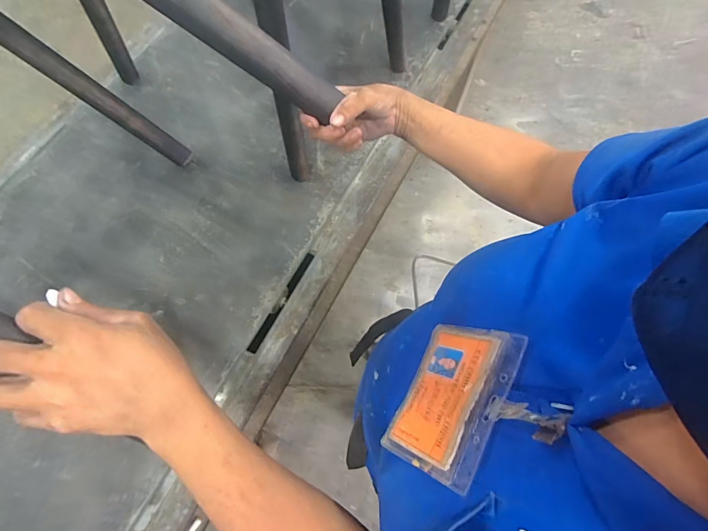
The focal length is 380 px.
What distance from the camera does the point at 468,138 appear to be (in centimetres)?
43.5

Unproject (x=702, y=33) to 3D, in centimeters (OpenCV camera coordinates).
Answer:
(178.5, -119.1, 195.0)

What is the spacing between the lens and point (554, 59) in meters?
1.909

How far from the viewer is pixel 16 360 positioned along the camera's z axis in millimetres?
228

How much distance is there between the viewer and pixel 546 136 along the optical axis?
68.34 inches

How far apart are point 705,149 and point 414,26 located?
858mm

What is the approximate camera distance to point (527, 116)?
70.02 inches

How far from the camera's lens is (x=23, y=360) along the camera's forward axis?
22.9 cm

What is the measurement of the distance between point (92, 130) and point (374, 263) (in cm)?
96.6

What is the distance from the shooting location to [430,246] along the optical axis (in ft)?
4.969

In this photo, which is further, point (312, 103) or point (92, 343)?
point (312, 103)

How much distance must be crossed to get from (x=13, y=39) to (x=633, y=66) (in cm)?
239.1

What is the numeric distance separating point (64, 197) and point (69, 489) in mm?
524

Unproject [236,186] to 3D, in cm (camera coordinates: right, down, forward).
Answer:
(-23.7, -16.0, 76.9)

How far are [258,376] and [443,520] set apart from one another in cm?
48.5

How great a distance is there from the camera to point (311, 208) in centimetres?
75.1

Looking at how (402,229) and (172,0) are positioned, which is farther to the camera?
(402,229)

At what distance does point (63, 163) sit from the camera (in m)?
0.777

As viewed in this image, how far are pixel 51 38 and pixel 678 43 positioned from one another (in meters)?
3.235

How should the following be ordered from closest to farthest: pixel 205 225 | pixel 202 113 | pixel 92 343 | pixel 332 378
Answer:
pixel 92 343
pixel 205 225
pixel 202 113
pixel 332 378

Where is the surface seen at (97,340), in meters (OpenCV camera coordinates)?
(-0.166, 0.049, 0.247)

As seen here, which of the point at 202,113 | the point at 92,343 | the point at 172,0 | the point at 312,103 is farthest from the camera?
the point at 202,113
